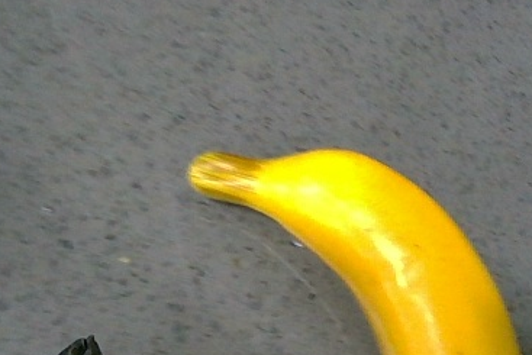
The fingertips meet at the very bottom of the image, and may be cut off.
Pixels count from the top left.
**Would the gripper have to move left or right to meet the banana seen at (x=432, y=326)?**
right

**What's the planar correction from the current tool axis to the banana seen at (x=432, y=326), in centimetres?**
3.6 right; 3.6 down

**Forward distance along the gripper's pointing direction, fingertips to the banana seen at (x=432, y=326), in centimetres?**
4.7

